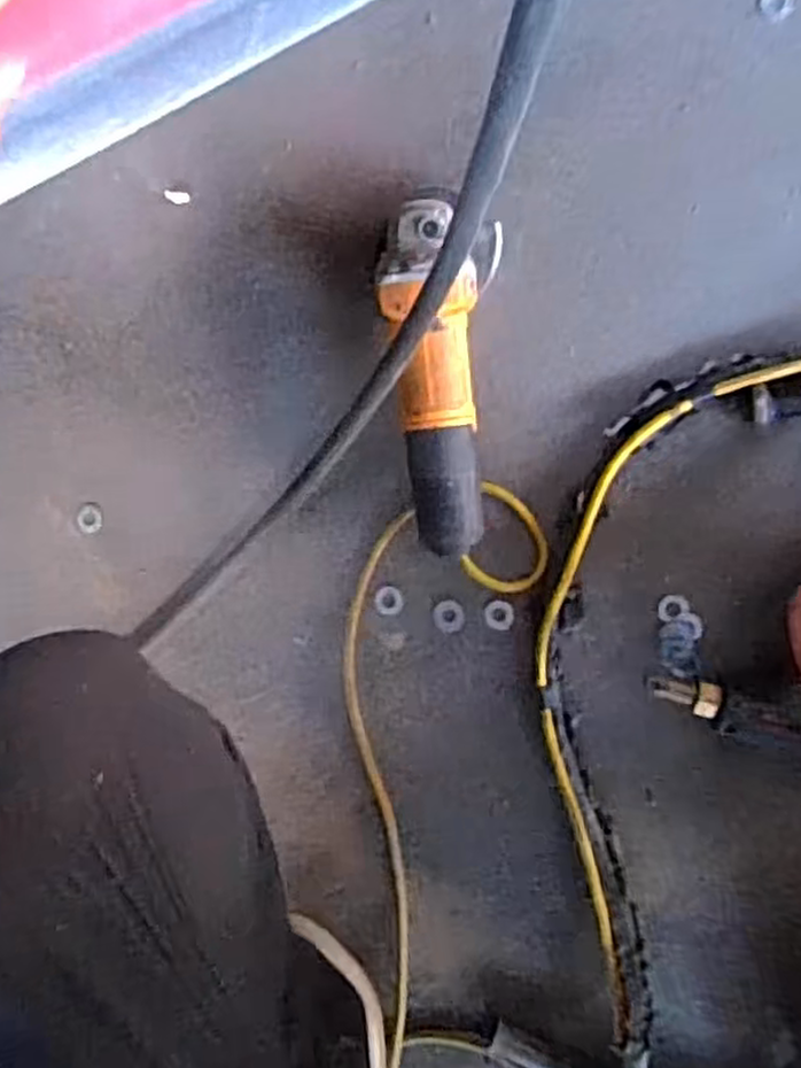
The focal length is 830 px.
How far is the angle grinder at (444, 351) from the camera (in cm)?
64.2
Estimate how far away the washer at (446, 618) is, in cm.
69.0
